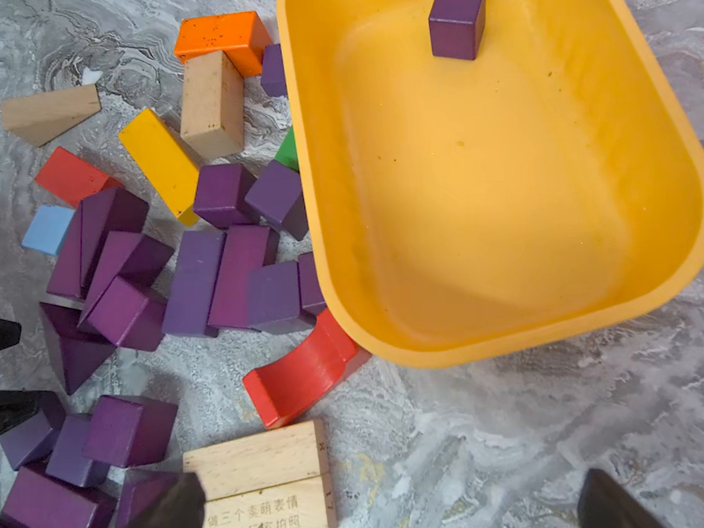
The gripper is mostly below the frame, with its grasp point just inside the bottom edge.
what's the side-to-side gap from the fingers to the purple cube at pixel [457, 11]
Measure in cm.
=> 4 cm right.
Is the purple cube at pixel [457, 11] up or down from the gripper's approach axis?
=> The gripper should go up.
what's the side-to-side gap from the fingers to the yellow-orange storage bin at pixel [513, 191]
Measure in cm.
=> 7 cm right.
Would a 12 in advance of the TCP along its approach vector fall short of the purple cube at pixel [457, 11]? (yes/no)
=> no
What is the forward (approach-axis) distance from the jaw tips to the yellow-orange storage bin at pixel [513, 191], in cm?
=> Roughly 17 cm ahead of the tips.
